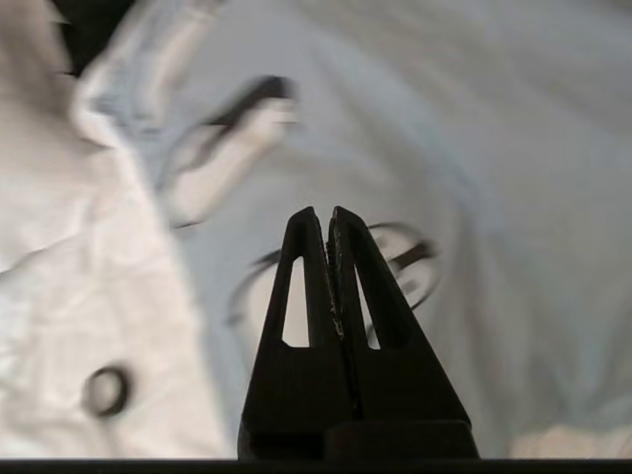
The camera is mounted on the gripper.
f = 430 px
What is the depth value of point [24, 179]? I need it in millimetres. About 620 millimetres.
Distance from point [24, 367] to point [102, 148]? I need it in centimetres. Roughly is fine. About 36 centimetres.
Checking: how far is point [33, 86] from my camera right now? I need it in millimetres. About 716 millimetres.
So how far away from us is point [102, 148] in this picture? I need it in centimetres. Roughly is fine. About 69 centimetres.
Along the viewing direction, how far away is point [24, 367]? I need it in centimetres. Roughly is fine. About 56 centimetres.
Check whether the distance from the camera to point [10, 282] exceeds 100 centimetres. No.
